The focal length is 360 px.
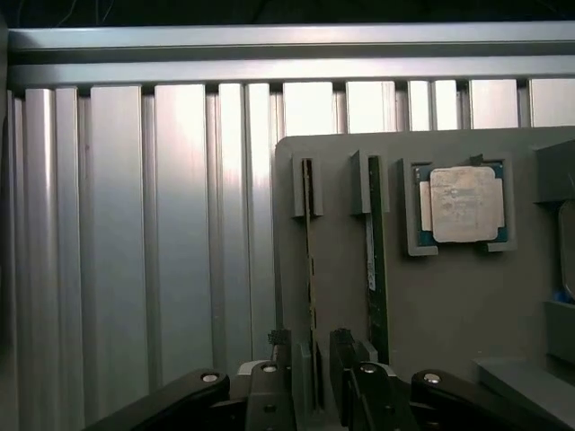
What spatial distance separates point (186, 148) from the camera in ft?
0.72

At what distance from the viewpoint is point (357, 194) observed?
204 mm

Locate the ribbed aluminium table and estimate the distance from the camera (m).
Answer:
(135, 224), 0.218 m

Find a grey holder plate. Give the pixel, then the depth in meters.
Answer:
(341, 224), 0.214 meters

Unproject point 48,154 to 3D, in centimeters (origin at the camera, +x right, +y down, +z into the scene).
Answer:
(-14.8, -4.1, 21.8)

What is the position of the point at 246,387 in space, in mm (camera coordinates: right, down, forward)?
(-11, 47, 98)

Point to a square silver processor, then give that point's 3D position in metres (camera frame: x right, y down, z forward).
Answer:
(463, 206), at (0.101, -0.008, 0.202)

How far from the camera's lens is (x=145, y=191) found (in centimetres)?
22.0

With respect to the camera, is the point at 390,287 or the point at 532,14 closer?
the point at 390,287

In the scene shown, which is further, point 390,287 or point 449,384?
point 390,287

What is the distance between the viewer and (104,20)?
41.82 inches

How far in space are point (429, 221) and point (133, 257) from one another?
179 millimetres

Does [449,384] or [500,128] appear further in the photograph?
[500,128]

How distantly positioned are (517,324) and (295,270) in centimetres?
14.1

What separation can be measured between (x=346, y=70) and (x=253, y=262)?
135 millimetres

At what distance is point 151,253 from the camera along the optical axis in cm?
21.9

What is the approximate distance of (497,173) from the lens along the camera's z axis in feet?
0.67

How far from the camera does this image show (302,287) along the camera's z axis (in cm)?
21.4

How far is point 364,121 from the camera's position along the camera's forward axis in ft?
0.73

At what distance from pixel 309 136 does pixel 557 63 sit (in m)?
0.17
